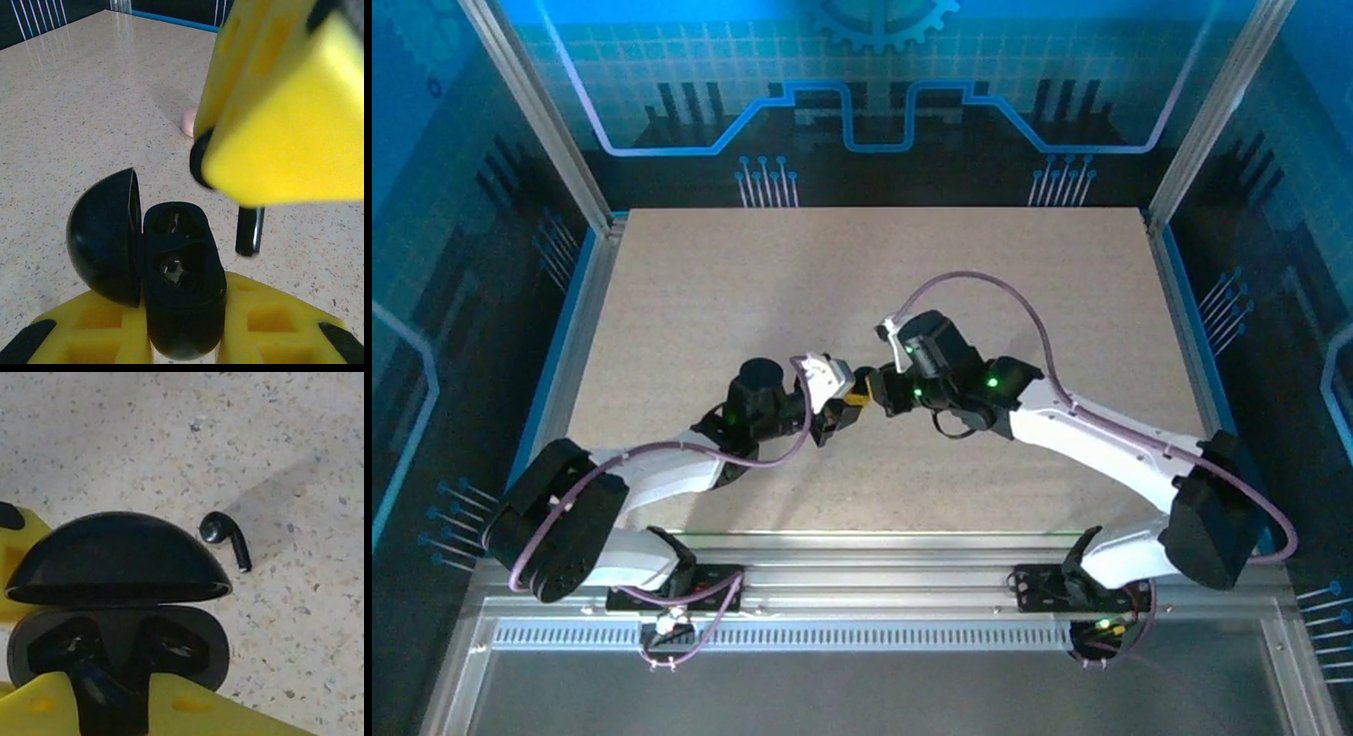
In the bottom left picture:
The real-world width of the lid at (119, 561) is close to 20 mm.
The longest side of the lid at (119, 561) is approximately 39 mm.
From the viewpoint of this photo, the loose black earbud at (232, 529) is 259 mm away.
